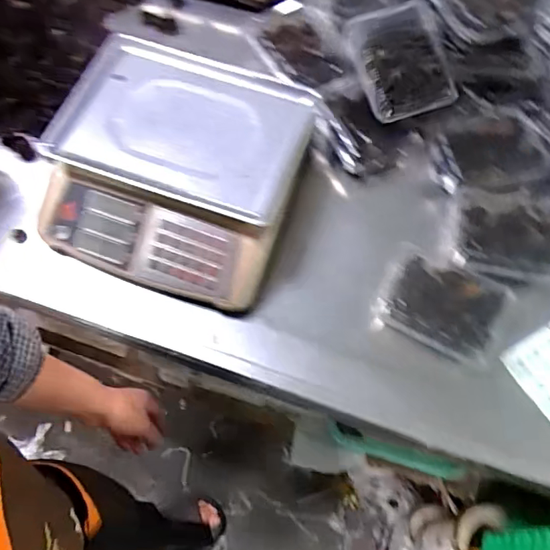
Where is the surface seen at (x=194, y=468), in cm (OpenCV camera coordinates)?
(-21.9, 52.3, 141.5)

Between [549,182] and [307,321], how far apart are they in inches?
17.71

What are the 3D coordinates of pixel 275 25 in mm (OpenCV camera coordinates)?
(1, -471, 984)

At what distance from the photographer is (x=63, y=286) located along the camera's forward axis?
2.471 feet

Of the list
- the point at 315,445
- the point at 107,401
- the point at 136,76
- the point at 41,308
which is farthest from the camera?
the point at 315,445

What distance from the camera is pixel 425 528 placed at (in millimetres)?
1069

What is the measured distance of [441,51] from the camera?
831 millimetres

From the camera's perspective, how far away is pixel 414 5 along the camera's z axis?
816 millimetres

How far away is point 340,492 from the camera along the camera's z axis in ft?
4.549

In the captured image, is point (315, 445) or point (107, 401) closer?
point (107, 401)

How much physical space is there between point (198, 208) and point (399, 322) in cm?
31.9

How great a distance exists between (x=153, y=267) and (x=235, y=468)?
864 mm

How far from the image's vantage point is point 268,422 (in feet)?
3.567

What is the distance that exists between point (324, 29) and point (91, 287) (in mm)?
591

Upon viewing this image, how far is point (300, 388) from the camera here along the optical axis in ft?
2.242

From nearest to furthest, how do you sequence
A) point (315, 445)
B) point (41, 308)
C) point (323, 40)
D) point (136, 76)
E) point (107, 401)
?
point (107, 401) → point (41, 308) → point (136, 76) → point (323, 40) → point (315, 445)

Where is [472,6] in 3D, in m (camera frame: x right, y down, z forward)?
(0.302, -0.412, 0.801)

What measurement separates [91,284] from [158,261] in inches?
4.40

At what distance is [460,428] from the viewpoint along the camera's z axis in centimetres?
68.5

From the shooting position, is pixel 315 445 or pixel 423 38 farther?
pixel 315 445

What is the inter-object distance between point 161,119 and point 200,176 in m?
0.116

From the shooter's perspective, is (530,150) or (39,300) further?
(530,150)

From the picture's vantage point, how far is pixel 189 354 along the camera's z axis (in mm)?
705
